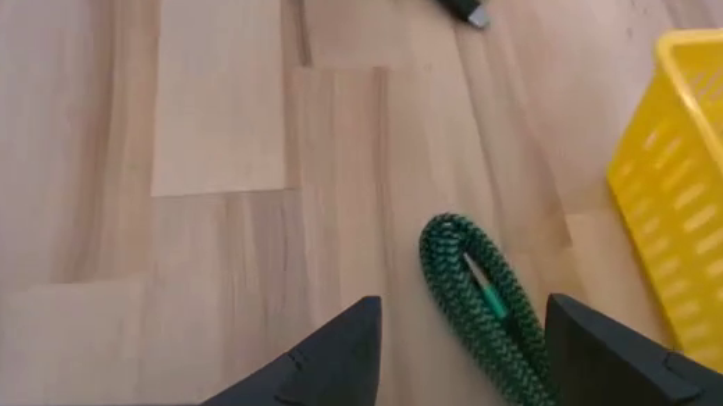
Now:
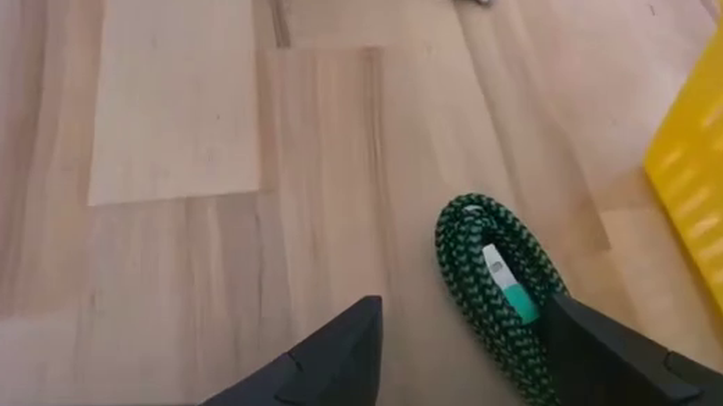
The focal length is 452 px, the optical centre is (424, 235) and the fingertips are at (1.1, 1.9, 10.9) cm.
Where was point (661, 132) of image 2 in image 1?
[619, 148]
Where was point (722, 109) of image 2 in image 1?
[656, 137]
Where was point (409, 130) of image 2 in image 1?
[409, 141]
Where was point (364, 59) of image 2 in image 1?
[374, 78]
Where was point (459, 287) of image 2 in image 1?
[439, 291]
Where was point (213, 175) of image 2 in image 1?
[248, 175]
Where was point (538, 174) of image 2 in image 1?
[515, 180]
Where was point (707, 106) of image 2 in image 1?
[646, 133]
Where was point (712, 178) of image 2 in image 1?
[653, 190]
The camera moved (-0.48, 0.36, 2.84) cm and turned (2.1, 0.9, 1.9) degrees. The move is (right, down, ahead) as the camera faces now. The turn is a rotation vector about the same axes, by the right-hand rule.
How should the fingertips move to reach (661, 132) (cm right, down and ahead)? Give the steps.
In image 1: (619, 148)
Lens distortion: small
With the camera's turn undone = (619, 148) rotated by (-2.1, -0.9, -1.9) degrees = (607, 159)
Parallax in x = 607 - 661 = -54 px
Pixels from centre = 607 - 424 = 183 px
Depth = (focal length * move right - pixels from centre * move ahead) / parallax = (452 * (-0.48) - 183 * 2.84) / (-54) = (-216.96 - 519.72) / (-54) = -736.68 / (-54) = 13.6 cm
Right of the camera = (x - centre x) * depth / focal length = (661 - 424) * 13.6 / 452 = 7.1 cm
Down from the camera = (y - centre y) * depth / focal length = (132 - 235) * 13.6 / 452 = -3.1 cm
From the fingertips = (right, down, depth) - fingertips = (7.1, -3.1, 13.6) - (1.1, 1.9, 10.9) = (6.0, -5.0, 2.7) cm
Would the fingertips close on that exact spot? no
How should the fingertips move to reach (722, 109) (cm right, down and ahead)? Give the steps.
In image 1: (656, 137)
Lens distortion: small
With the camera's turn undone = (656, 137) rotated by (-2.1, -0.9, -1.9) degrees = (642, 148)
Parallax in x = 642 - 722 = -80 px
Pixels from centre = 642 - 424 = 218 px
Depth = (focal length * move right - pixels from centre * move ahead) / parallax = (452 * (-0.48) - 218 * 2.84) / (-80) = (-216.96 - 619.12) / (-80) = -836.08 / (-80) = 10.5 cm
Right of the camera = (x - centre x) * depth / focal length = (722 - 424) * 10.5 / 452 = 6.9 cm
Down from the camera = (y - centre y) * depth / focal length = (109 - 235) * 10.5 / 452 = -2.9 cm
From the fingertips = (right, down, depth) - fingertips = (6.9, -2.9, 10.5) - (1.1, 1.9, 10.9) = (5.8, -4.8, -0.4) cm
Would the fingertips close on that exact spot? no
